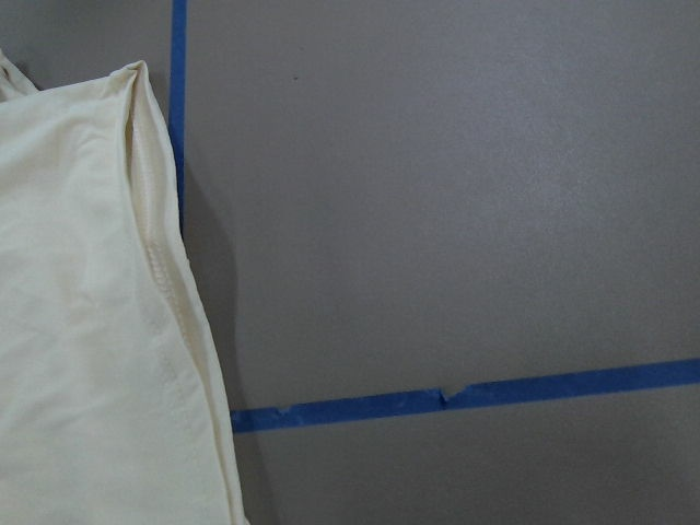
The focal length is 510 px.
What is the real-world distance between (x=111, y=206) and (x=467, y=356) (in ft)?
0.685

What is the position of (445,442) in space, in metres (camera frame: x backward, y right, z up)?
(-0.215, 0.040, -0.077)

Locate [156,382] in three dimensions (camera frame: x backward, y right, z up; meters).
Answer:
(-0.240, -0.092, -0.058)

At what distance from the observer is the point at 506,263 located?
0.237 metres

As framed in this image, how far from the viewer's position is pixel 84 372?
24.8 cm

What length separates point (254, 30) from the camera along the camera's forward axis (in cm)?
31.2

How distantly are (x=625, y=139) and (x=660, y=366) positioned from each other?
0.357 ft

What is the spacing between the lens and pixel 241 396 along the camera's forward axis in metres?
0.240

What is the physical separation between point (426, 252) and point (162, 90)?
0.194m

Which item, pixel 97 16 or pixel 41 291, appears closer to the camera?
pixel 41 291

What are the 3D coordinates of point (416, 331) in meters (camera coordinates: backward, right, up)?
(-0.234, 0.030, -0.033)

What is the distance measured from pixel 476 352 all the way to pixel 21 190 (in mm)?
269

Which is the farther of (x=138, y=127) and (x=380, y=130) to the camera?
(x=138, y=127)

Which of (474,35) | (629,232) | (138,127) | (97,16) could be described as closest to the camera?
(629,232)

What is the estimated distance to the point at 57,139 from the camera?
0.298m

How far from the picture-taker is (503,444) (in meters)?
0.211

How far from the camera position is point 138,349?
0.811ft

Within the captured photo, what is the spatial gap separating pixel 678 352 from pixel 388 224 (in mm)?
138

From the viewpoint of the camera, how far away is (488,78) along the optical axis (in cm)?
27.0

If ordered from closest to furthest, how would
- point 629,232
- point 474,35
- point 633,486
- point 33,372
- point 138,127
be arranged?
point 633,486
point 629,232
point 33,372
point 474,35
point 138,127

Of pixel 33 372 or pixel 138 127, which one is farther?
pixel 138 127

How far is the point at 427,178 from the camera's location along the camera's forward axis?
25.8cm
